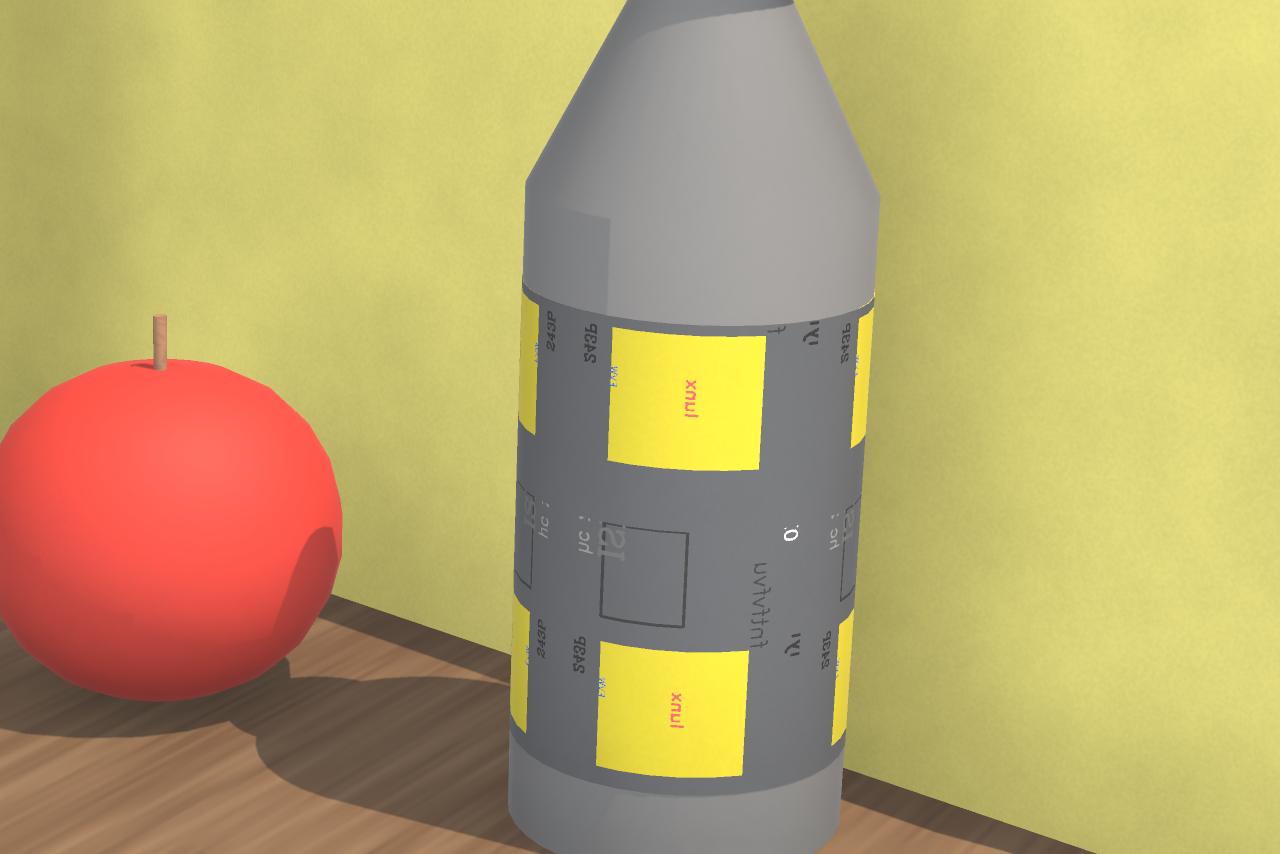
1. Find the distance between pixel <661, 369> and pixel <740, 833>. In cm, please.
8.1 cm
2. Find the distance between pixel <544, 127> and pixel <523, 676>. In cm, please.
11.2 cm
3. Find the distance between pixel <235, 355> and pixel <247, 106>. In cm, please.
5.4 cm
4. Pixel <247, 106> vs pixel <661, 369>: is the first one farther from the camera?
Yep
